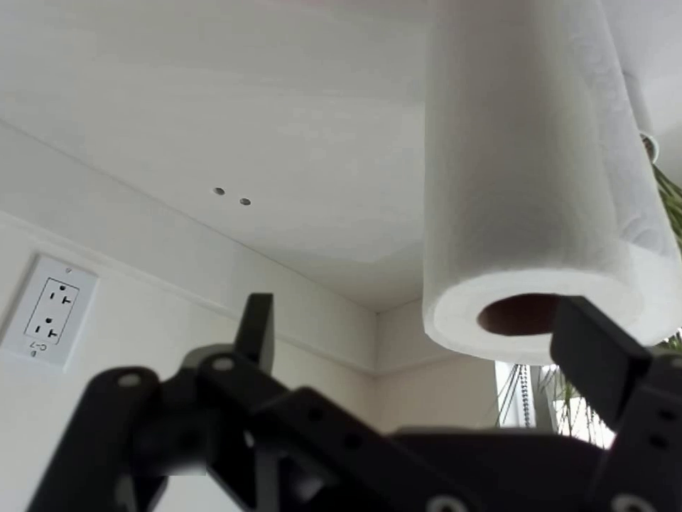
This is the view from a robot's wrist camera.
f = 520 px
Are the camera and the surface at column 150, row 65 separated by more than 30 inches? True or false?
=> false
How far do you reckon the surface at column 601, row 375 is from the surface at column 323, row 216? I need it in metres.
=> About 0.528 metres, straight-line.
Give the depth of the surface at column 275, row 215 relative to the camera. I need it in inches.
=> 25.9 inches, roughly.
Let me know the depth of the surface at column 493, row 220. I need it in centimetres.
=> It's about 20.9 centimetres away.
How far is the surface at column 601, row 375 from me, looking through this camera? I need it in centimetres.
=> The surface at column 601, row 375 sits about 13.7 centimetres away.
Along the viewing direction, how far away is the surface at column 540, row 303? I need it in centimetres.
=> 24.2 centimetres, roughly.
